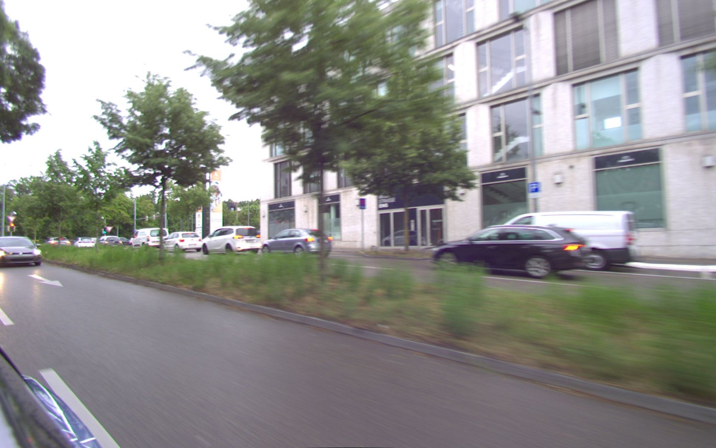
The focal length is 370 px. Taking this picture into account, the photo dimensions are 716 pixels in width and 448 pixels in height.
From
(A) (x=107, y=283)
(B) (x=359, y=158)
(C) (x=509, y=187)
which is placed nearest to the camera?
(B) (x=359, y=158)

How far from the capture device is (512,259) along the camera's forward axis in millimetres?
10548

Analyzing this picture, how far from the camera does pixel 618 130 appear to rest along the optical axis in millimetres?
17685

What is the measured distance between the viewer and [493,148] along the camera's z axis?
71.1 feet

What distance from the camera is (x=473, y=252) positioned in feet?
37.1

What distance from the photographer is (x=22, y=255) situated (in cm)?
1847

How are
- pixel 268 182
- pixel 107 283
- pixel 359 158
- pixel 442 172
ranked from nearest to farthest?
pixel 359 158 → pixel 107 283 → pixel 442 172 → pixel 268 182

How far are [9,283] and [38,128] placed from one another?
7.48 meters

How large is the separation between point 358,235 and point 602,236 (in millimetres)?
17960

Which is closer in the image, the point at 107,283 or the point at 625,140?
the point at 107,283

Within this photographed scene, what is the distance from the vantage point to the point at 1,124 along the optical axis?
1467cm

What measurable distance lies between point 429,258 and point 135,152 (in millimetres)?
11715

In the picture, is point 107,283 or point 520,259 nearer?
point 520,259

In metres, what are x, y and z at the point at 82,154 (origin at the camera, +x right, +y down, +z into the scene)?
(-13.57, -3.31, 18.70)

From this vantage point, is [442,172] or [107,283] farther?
[442,172]

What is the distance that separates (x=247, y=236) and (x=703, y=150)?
2143 cm

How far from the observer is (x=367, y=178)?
697 inches

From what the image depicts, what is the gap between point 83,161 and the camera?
18841mm

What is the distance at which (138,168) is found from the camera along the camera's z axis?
12794 mm

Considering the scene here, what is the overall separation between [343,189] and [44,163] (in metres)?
20.6

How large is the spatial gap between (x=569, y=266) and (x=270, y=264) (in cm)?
760

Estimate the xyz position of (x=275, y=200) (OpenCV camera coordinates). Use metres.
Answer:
(-7.26, -2.02, 34.96)

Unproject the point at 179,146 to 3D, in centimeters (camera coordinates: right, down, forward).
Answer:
(-621, -268, 1338)
